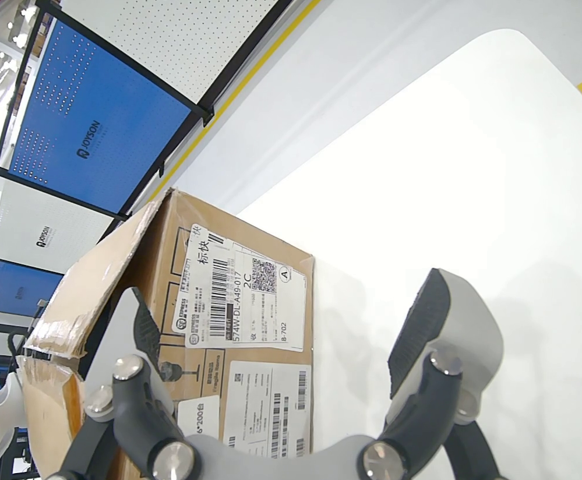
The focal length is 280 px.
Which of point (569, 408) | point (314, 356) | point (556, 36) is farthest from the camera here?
point (556, 36)

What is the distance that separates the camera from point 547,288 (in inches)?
6.70

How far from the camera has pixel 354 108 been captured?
1.200 metres

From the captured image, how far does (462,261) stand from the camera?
8.36 inches

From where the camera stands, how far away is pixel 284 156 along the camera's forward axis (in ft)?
4.756

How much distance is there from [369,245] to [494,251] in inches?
4.12

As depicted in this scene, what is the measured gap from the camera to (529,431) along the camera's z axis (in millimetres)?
148

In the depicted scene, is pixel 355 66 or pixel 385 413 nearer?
pixel 385 413

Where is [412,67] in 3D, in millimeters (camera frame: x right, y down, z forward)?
(457, -644, 1054)

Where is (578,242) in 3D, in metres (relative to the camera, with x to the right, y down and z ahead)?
(0.185, 0.001, 0.168)

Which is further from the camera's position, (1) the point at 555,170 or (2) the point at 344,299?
(2) the point at 344,299

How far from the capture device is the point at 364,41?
1.291m

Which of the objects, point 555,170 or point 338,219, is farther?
point 338,219

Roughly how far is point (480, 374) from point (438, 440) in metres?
0.027

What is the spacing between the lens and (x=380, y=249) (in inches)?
10.38

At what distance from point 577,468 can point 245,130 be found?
192.7cm

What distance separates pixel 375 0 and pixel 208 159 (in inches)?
54.40

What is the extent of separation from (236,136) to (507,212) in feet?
6.156

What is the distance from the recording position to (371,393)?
0.727 ft

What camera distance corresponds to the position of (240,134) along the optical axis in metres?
1.846

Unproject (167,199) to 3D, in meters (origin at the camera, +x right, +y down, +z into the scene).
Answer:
(-0.083, -0.025, 0.188)

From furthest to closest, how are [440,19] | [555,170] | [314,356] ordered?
[440,19] → [314,356] → [555,170]

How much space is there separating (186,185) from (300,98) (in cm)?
119.7
